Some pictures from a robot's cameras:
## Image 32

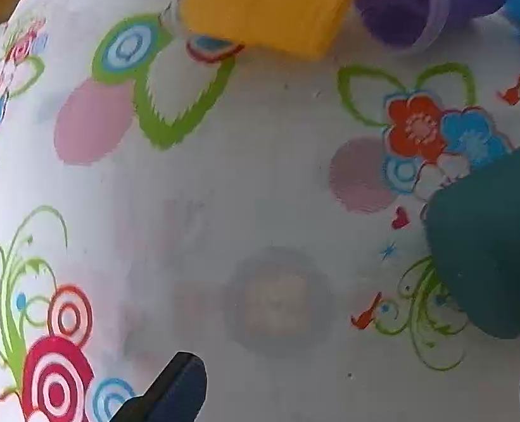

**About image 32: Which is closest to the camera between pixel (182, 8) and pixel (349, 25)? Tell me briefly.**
Should be pixel (182, 8).

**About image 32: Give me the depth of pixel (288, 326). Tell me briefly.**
Around 16.0 cm.

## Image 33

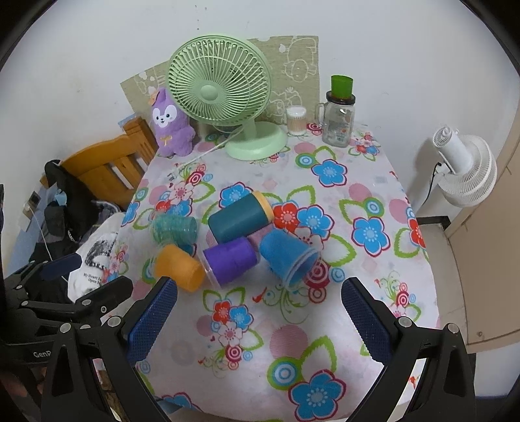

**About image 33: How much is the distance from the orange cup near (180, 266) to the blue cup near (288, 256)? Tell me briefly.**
About 17.0 cm.

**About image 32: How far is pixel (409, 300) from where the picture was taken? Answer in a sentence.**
I'd say 15.4 cm.

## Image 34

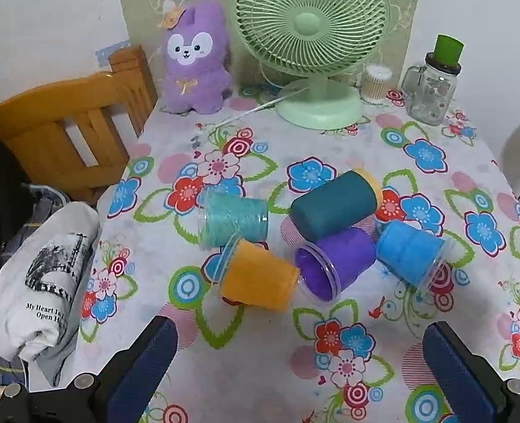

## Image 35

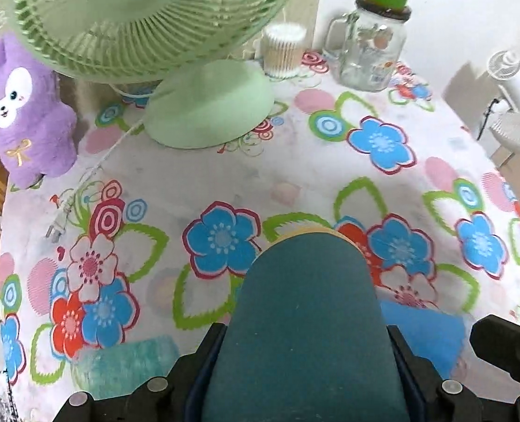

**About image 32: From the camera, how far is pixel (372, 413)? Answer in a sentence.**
It's 14.2 cm away.

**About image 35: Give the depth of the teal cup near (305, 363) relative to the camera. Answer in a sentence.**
That's 6.5 cm.

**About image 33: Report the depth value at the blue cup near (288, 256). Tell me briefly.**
27.5 cm from the camera.

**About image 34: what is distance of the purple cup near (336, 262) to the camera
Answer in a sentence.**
The depth is 28.5 cm.

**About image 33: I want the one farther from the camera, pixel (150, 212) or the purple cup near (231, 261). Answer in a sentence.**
Pixel (150, 212) is the more distant one.

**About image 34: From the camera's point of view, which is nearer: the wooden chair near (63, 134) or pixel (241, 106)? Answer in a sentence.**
Pixel (241, 106) is in front.

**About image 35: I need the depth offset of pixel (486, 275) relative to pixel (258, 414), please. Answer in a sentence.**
The gap is 18.4 cm.

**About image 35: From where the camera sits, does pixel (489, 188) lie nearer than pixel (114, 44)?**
no

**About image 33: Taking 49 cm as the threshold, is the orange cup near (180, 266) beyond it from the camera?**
no

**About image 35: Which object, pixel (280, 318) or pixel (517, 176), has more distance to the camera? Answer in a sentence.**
The more distant is pixel (517, 176).

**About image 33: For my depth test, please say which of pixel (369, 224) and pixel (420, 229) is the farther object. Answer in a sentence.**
That would be pixel (420, 229).

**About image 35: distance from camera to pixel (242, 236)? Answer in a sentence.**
Its depth is about 27.3 cm.

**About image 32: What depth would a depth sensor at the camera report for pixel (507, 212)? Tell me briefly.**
About 11.1 cm.

